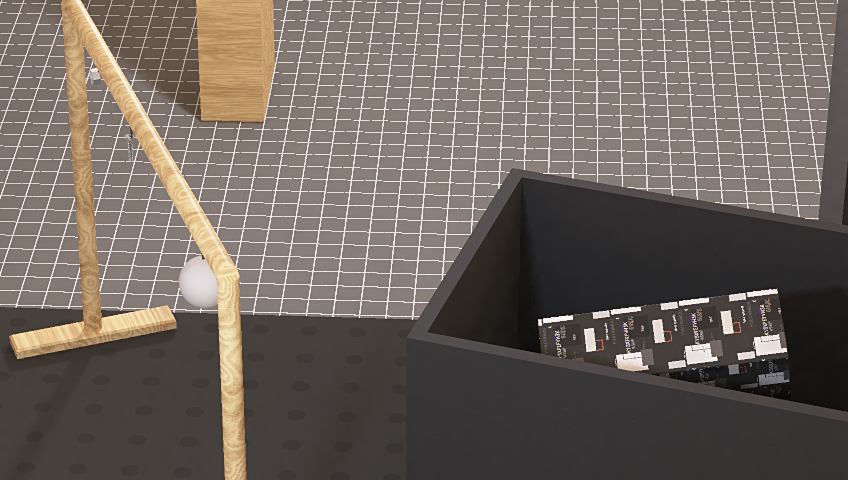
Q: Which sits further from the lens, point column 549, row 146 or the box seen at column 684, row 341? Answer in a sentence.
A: Between point column 549, row 146 and the box seen at column 684, row 341, the one that lies farther from the camera is point column 549, row 146.
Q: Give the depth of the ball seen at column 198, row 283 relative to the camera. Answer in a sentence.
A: In this image, the depth of the ball seen at column 198, row 283 is roughly 225 cm.
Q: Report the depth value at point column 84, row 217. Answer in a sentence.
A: Relative to the camera, point column 84, row 217 sits at a depth of 269 cm.
